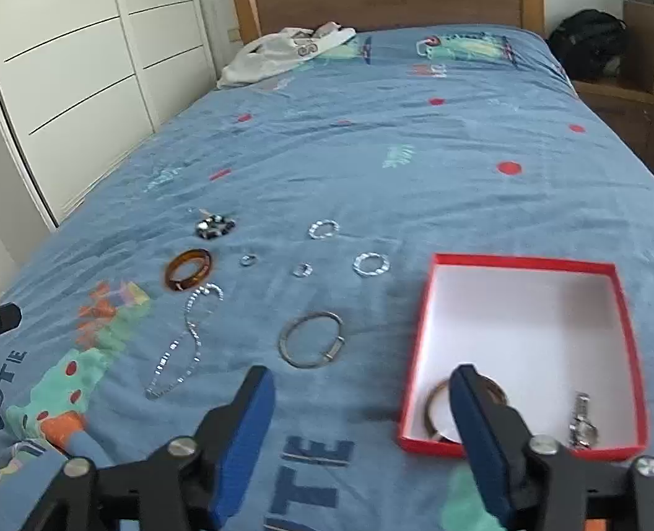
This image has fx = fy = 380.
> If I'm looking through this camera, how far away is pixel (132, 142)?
Approximately 1.47 meters.
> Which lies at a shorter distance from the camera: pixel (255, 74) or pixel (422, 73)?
That would be pixel (422, 73).
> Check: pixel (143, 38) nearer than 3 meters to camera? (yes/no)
Yes.
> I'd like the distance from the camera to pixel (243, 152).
0.81 meters from the camera.
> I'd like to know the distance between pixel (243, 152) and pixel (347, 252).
Close to 0.46 meters.
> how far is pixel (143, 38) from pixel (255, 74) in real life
That's roughly 0.64 meters.
